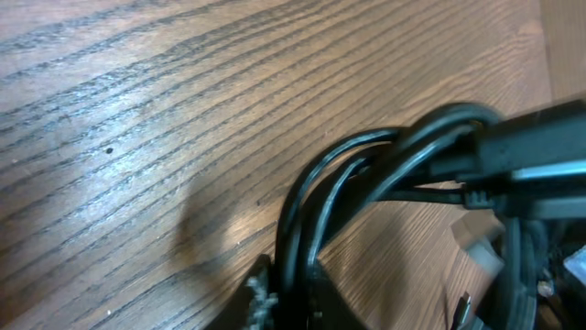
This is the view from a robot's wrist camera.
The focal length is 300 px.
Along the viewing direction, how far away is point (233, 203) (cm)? 13.8 centimetres.
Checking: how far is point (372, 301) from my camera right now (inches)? 8.1 inches.
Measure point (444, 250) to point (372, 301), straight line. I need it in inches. 4.8 inches.
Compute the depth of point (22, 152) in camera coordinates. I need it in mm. 90 millimetres.
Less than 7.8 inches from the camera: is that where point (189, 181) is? Yep.
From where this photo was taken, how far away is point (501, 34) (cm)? 44.9 centimetres.
